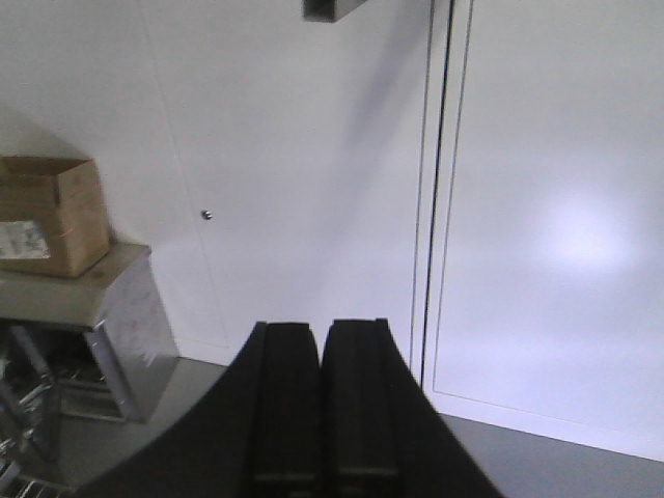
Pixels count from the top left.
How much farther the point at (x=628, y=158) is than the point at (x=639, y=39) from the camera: 10 cm.
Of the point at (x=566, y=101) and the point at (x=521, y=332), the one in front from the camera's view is the point at (x=566, y=101).
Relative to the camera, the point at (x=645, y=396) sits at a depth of 96 cm.
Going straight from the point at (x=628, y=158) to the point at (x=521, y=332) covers 38 cm.
